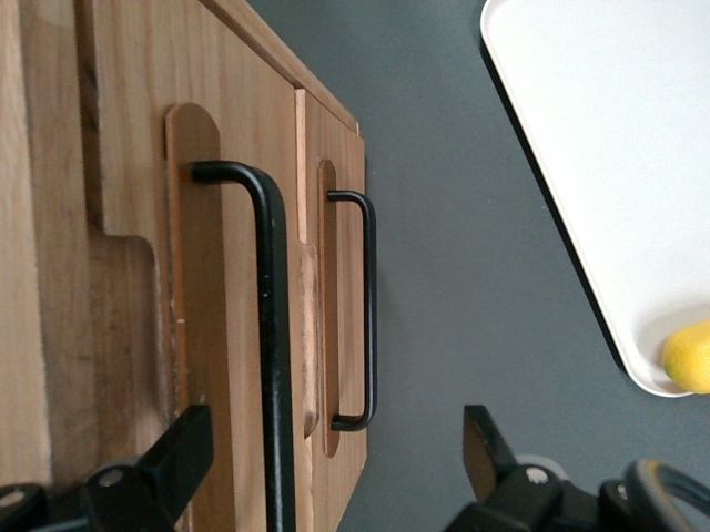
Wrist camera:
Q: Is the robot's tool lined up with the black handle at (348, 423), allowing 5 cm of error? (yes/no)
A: No.
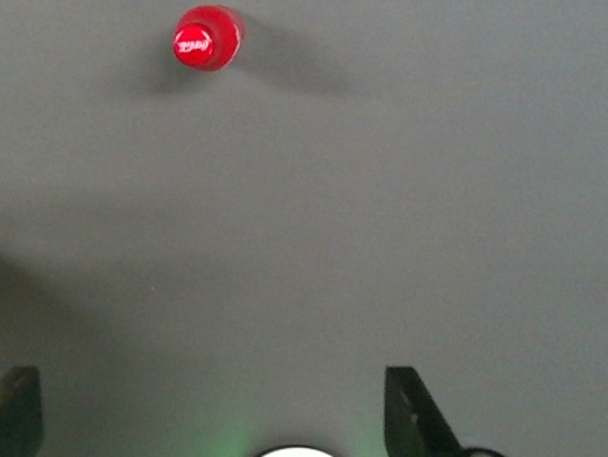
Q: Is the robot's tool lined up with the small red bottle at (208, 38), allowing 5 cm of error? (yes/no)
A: No.
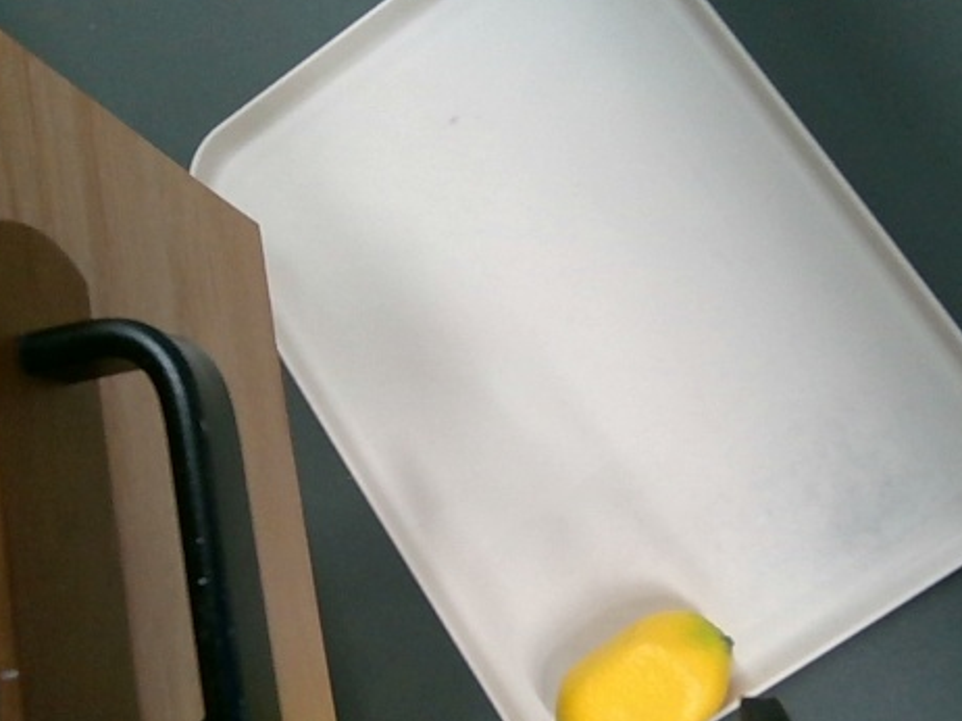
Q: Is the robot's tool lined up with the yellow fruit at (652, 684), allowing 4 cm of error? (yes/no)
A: No.
